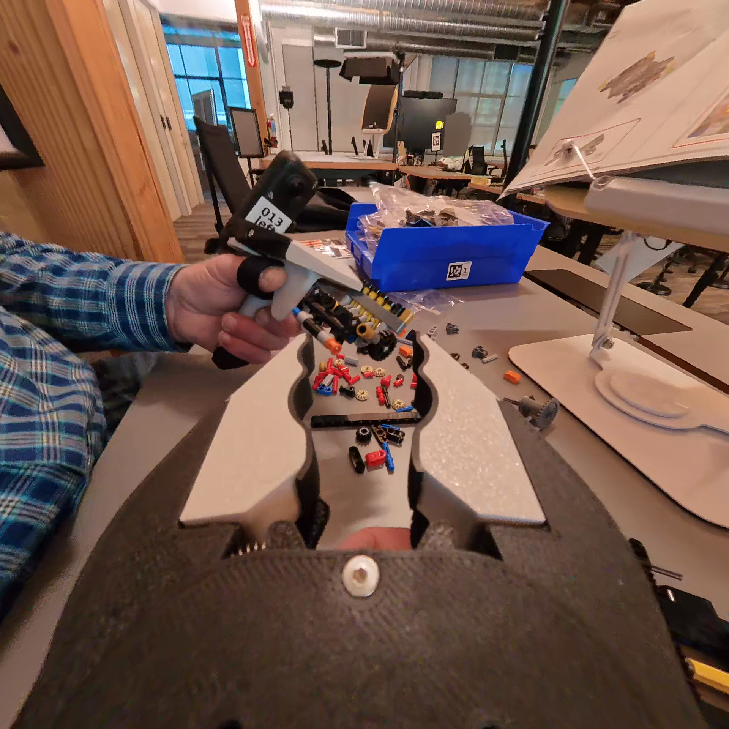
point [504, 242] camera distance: 488 mm
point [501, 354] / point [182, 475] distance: 360 mm
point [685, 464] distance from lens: 238 mm
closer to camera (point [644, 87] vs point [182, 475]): point [182, 475]
